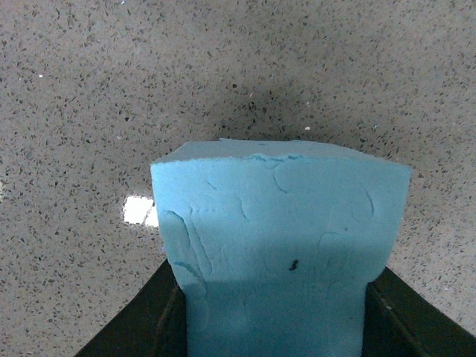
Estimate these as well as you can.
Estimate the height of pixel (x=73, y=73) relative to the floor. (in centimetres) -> 0.0 cm.
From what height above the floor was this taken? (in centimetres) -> 19.3 cm.
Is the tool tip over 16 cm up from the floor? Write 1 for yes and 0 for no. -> 0.
